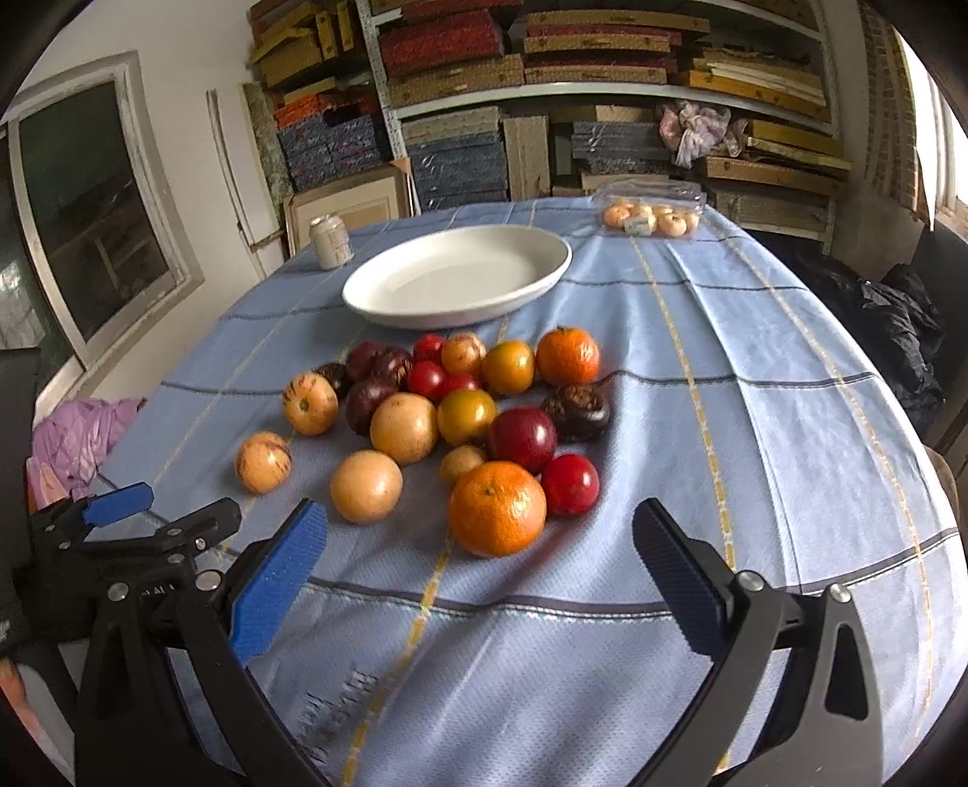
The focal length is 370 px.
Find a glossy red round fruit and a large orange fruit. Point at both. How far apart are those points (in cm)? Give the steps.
Glossy red round fruit: at (428, 348), depth ≈ 28.4 cm
Large orange fruit: at (495, 509), depth ≈ 15.8 cm
Difference in the image plane ≈ 9.9 cm
Depth difference = 28.4 - 15.8 = 12.6 cm
Total distance = √(difference in the image plane² + depth difference²) = √(9.9² + 12.6²) = 16.0 cm
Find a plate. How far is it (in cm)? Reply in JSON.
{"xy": [469, 274], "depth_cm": 42.6}
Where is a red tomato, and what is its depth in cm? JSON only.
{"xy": [569, 479], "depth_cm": 17.9}
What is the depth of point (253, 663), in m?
0.136
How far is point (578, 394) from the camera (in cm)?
22.7
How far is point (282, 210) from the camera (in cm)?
142.3
